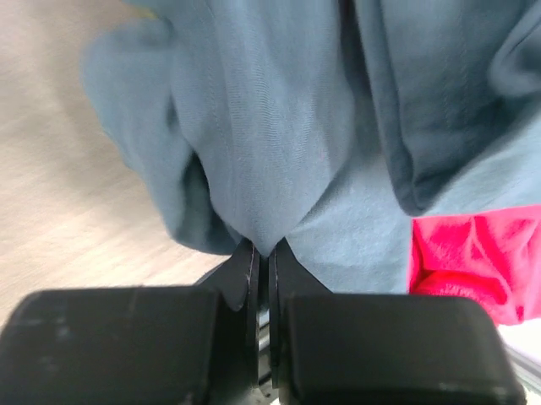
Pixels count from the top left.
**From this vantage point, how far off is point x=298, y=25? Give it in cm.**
12 cm

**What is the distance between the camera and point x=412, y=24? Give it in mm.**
108 mm

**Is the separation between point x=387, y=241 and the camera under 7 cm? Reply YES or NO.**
NO

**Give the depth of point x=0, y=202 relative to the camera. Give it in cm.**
26 cm

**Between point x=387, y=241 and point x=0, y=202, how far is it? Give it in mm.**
288 mm

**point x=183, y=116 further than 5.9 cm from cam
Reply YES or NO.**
YES

